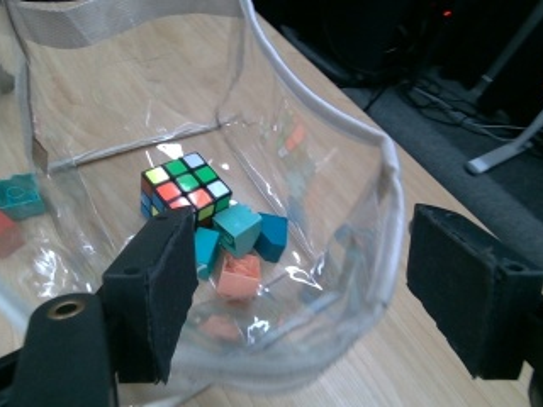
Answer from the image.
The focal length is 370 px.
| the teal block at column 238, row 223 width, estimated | 3.9cm |
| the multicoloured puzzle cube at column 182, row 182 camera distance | 30.6cm |
